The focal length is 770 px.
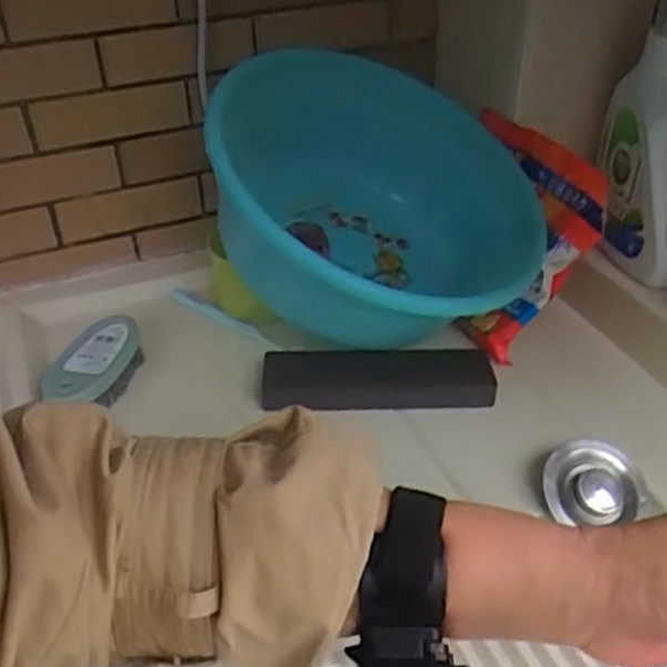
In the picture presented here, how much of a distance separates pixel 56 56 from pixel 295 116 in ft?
0.71

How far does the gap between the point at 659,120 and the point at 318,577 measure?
54.6 cm

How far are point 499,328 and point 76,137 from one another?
0.44m

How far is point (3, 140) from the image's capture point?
2.392ft

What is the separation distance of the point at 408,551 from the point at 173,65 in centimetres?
56.5

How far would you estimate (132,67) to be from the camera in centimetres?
70.3

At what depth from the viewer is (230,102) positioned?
0.69 meters

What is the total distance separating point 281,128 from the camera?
0.73m

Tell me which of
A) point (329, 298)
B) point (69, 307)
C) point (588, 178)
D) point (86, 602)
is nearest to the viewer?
point (86, 602)

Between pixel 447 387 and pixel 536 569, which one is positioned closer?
pixel 536 569

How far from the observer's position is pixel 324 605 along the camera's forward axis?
0.30 meters

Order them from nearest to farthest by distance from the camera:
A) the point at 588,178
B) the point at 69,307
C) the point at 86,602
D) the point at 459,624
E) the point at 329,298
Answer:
the point at 86,602, the point at 459,624, the point at 329,298, the point at 588,178, the point at 69,307

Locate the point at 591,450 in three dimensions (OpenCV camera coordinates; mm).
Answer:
(196, 89, 578)

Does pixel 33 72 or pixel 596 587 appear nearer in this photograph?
pixel 596 587

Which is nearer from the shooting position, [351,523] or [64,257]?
[351,523]

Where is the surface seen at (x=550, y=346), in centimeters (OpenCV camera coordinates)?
(20.0, 1.2, 69.9)

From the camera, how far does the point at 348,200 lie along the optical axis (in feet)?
2.53

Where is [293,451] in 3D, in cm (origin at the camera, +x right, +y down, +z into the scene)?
(-1.7, 5.0, 32.7)

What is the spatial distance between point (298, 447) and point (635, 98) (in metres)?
0.52

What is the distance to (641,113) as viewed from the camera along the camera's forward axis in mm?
673

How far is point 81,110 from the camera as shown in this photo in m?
0.70

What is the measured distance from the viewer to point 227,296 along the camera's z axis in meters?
0.79

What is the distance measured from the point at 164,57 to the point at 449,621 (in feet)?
1.89
